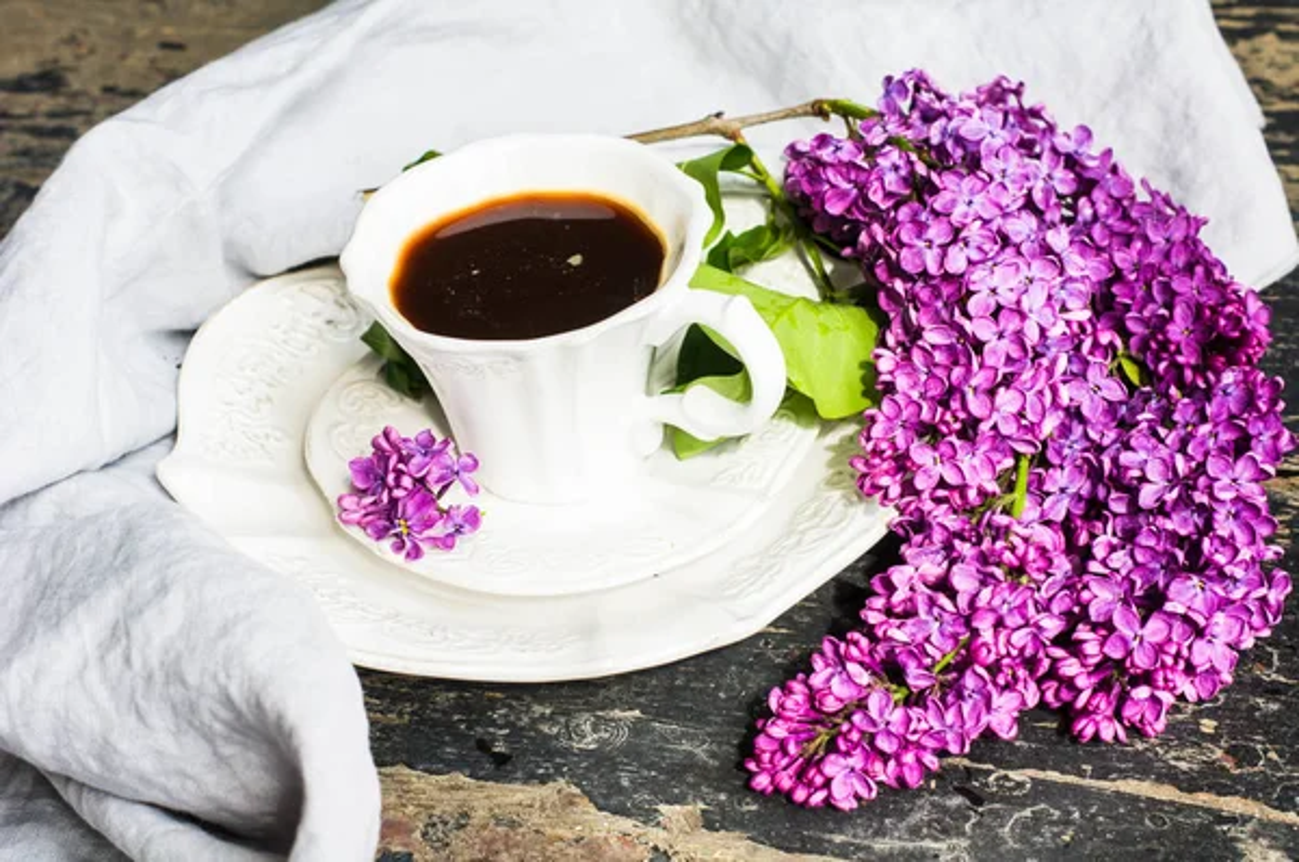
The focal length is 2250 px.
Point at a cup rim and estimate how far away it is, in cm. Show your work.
Location: (563, 336)
Edge pixels: (343, 271), (711, 219)
Span in pixels = √((711 − 343)² + (271 − 219)²) = 372 px
Real span ≈ 9.1 cm
Distance from the camera = focal length × real span ÷ span in pixels = 2250 × 9.1 ÷ 372 = 55.0 cm
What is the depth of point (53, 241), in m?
0.59
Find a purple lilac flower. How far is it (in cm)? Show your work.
Location: (1031, 442)
Edge pixels: (1012, 735), (1018, 85)
Span in pixels = √((1018 − 1012)² + (735 − 85)²) = 650 px
Real span ≈ 15.8 cm
Distance from the camera = focal length × real span ÷ span in pixels = 2250 × 15.8 ÷ 650 = 54.7 cm
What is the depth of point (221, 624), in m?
0.51
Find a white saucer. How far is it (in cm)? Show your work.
Location: (438, 618)
Edge pixels: (178, 436), (789, 605)
Span in pixels = √((789 − 178)² + (605 − 436)²) = 634 px
Real span ≈ 15.8 cm
Distance from the camera = focal length × real span ÷ span in pixels = 2250 × 15.8 ÷ 634 = 56.1 cm
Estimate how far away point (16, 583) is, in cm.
54.2
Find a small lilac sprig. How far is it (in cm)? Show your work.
Location: (412, 492)
Edge pixels: (351, 484), (481, 512)
Span in pixels = √((481 − 351)² + (512 − 484)²) = 133 px
Real span ≈ 3.3 cm
Distance from the camera = focal length × real span ÷ span in pixels = 2250 × 3.3 ÷ 133 = 55.8 cm
